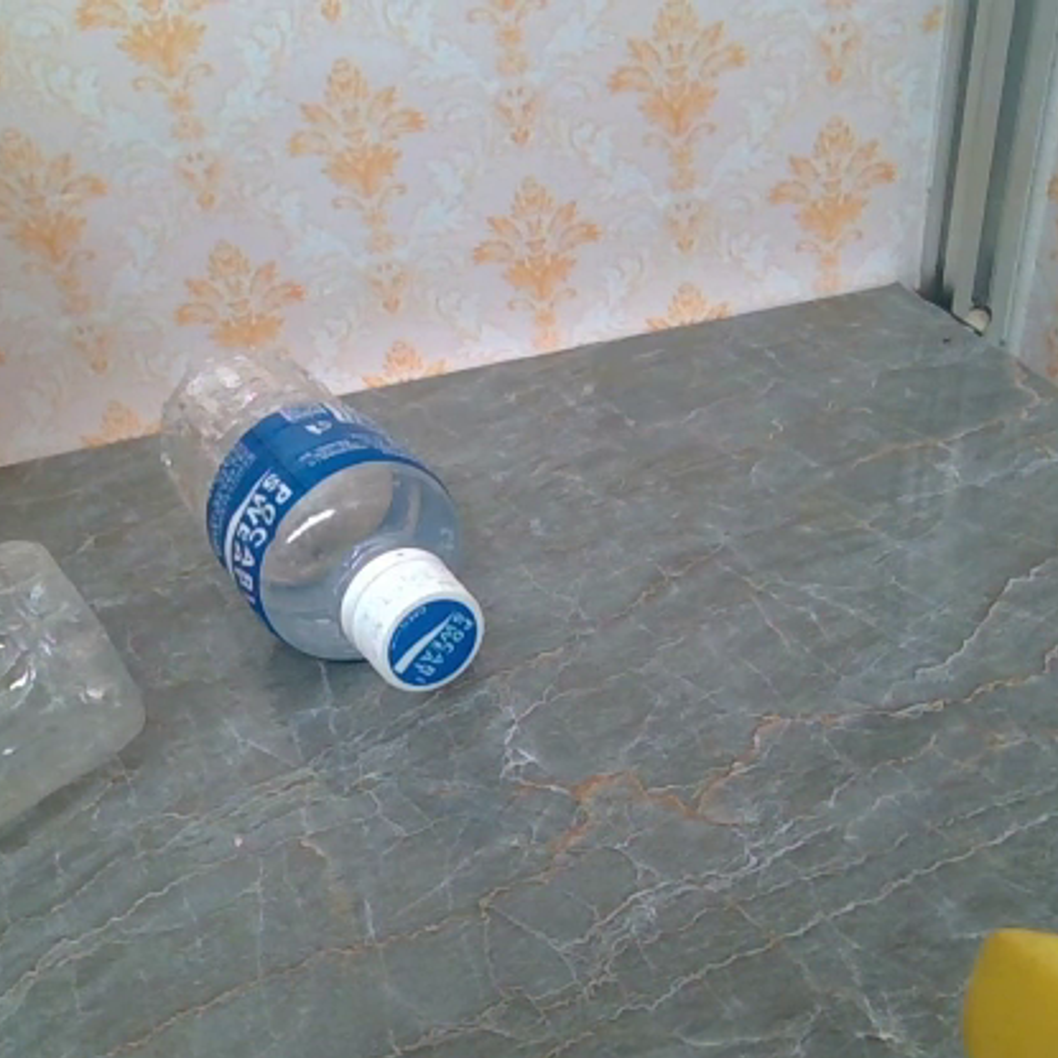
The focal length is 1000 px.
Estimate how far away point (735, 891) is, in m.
0.213
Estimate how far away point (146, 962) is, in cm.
22.1
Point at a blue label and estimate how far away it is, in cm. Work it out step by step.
Pixel: (304, 444)
Opposite edges: (223, 565), (367, 421)
Span in pixels = sqrt((367 - 223)^2 + (565 - 421)^2) = 204 px
Real span ≈ 5.7 cm
Depth = focal length * real span / span in pixels = 1000 * 5.7 / 204 = 27.9 cm
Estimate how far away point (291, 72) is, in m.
0.416
